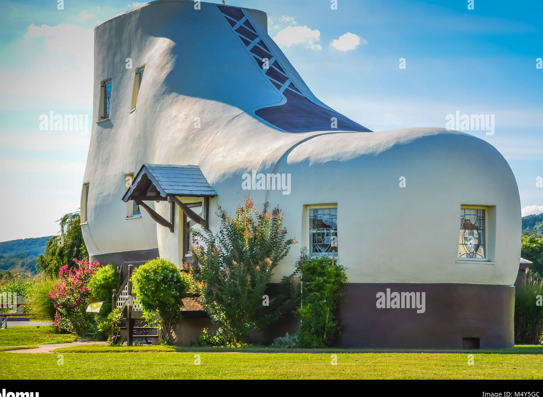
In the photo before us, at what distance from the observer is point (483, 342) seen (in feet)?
53.4

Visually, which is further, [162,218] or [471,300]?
[162,218]

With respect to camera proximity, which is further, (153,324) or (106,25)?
(106,25)

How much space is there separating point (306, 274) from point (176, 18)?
12.7 m

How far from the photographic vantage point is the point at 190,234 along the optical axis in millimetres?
20821

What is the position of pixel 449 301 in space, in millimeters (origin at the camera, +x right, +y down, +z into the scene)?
(3942, 2279, 16184)

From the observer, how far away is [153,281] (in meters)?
17.9

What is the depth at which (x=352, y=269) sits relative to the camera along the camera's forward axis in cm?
1646

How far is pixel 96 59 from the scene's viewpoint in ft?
96.0

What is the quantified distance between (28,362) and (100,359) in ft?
4.32

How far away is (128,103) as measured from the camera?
87.7ft

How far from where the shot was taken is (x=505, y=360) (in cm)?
1293

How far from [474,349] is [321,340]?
3.38 metres

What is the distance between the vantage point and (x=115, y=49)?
92.0 feet

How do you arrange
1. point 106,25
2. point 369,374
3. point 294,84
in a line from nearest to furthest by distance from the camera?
1. point 369,374
2. point 294,84
3. point 106,25

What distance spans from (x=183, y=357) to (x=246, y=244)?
4106mm

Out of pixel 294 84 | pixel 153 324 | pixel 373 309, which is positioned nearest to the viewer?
pixel 373 309

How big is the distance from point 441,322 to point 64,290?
14213mm

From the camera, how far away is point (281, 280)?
691 inches

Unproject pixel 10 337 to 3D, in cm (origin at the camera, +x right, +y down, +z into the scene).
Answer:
(-818, 435, 2285)

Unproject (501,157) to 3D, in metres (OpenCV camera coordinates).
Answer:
(5.37, -0.96, 17.09)

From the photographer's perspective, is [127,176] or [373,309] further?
[127,176]

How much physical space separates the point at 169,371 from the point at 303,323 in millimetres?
5610
